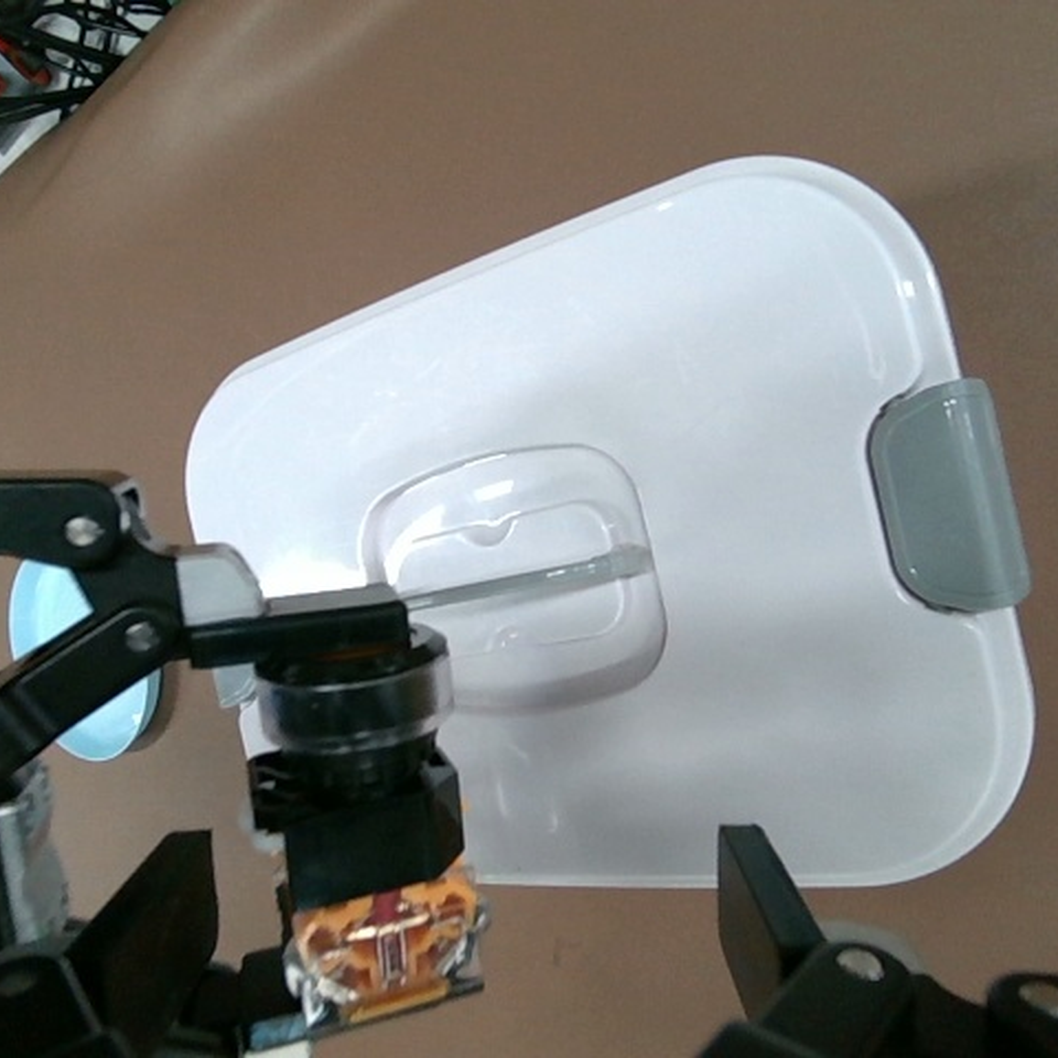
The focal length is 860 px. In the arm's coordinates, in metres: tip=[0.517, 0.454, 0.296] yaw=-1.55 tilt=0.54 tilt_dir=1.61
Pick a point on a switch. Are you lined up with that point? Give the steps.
Switch: pixel (389, 944)
Where the gripper would land: (466, 842)
Offset right in the picture ≈ -0.001 m
Offset up in the picture ≈ -0.008 m
Picture right, in the arm's axes = (cos(yaw), sin(yaw)) = (cos(-1.55), sin(-1.55)) = (0.021, -1.000)
Picture up, in the arm's axes = (-sin(yaw), cos(yaw)) = (1.000, 0.021)
Move = offset right × picture right + offset up × picture up = -0.001 × (0.021, -1.000) + (-0.008) × (1.000, 0.021) = (-0.008, 0.001) m
Target = tip + move = (0.517, 0.454) + (-0.008, 0.001) = (0.509, 0.455) m
Length of the move = √((-0.008)² + 0.001²) = 0.008 m
Lined up (within 0.02 m)? 0.008 < 0.02, so yes
